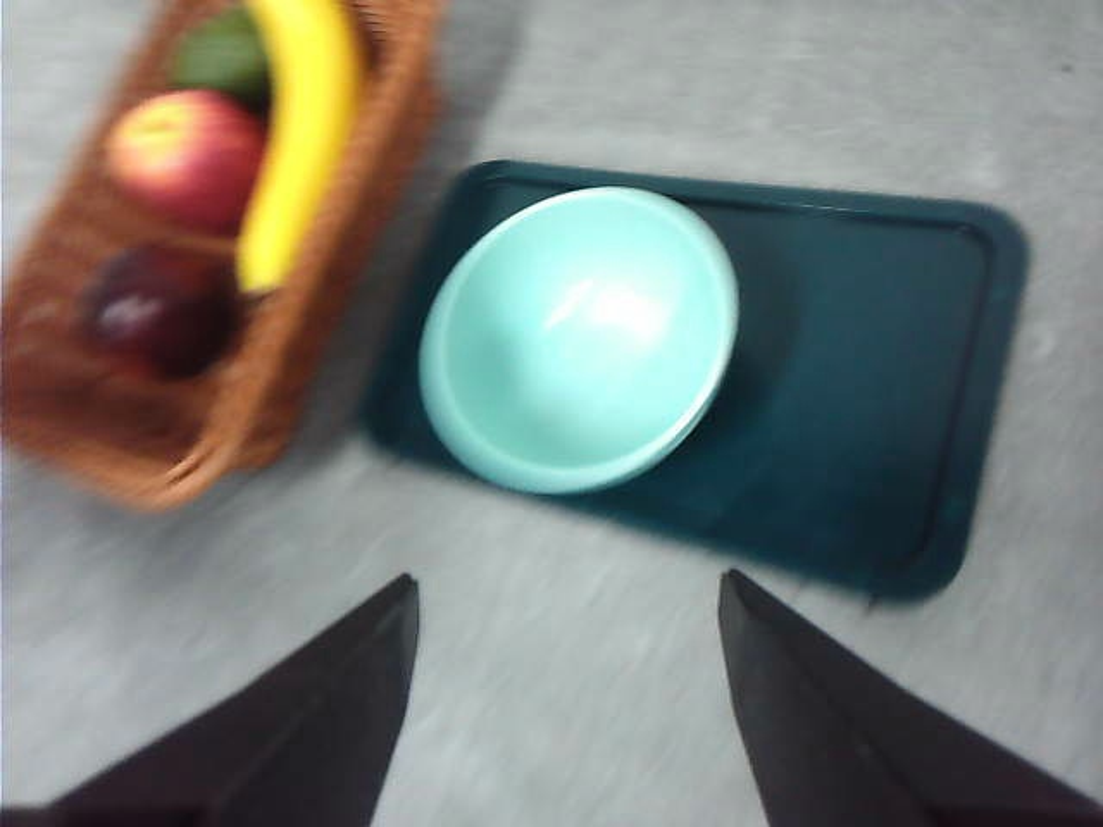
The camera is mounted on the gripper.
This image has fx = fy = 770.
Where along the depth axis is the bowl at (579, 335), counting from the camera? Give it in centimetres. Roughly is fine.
roughly 35cm
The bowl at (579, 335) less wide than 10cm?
no
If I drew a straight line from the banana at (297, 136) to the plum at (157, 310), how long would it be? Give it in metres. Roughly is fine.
roughly 0.11m
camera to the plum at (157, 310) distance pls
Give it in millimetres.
roughly 374mm
